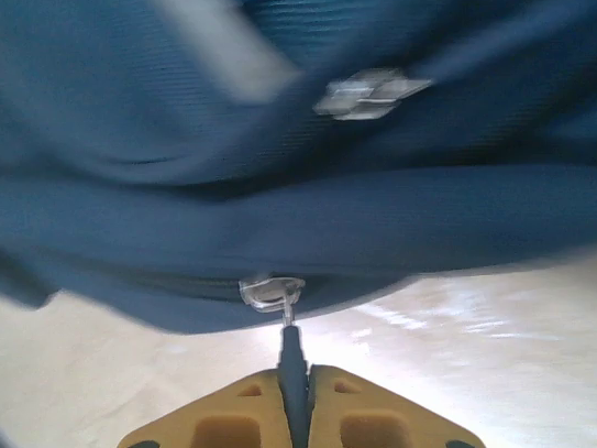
Give the range difference of the point at (x=70, y=423) relative to the point at (x=255, y=345). [metres] Answer in a sentence. The point at (x=70, y=423) is farther from the camera than the point at (x=255, y=345) by 0.073 m.
How far is the point at (x=128, y=422) away from the point at (x=508, y=364) (metres)? Answer in a sentence. distance from the point at (x=128, y=422) to the point at (x=508, y=364) is roughly 0.208 m
Is the point at (x=508, y=364) farther from the camera than the point at (x=388, y=400), or is it the other way around? Answer in a sentence. Ranking the point at (x=508, y=364) and the point at (x=388, y=400) by depth, the farther comes out as the point at (x=508, y=364).
For the point at (x=128, y=422) and the point at (x=409, y=310), whose distance to the camera is larger? Answer in a sentence. Of the two, the point at (x=128, y=422) and the point at (x=409, y=310), the farther is the point at (x=128, y=422).
